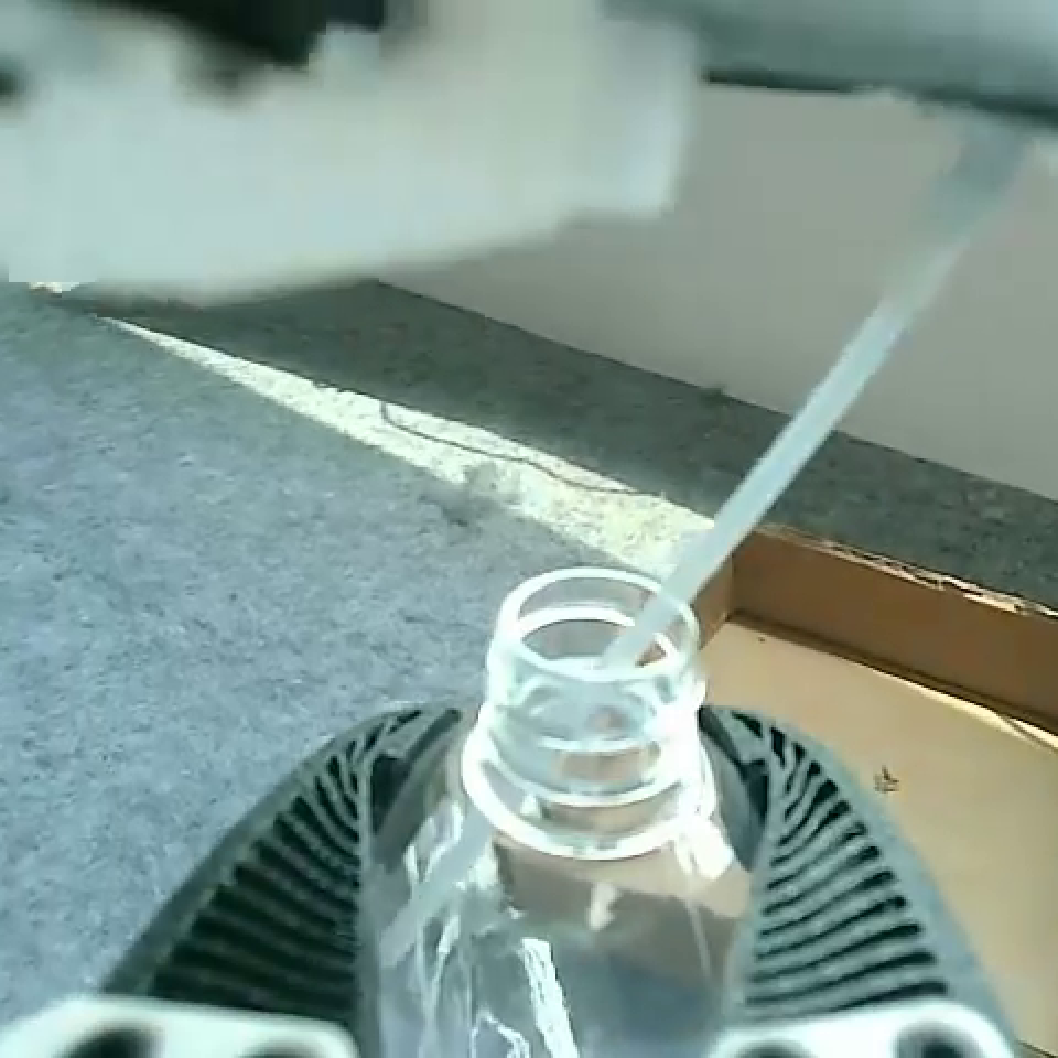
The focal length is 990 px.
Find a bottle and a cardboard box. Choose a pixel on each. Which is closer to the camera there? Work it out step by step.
Bottle: pixel (578, 937), depth ≈ 10.1 cm
Cardboard box: pixel (1010, 726), depth ≈ 33.9 cm
Comparison: 10.1 < 33.9
Answer: bottle
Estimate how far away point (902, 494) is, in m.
0.463
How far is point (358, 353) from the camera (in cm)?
55.2
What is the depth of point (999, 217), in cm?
42.7
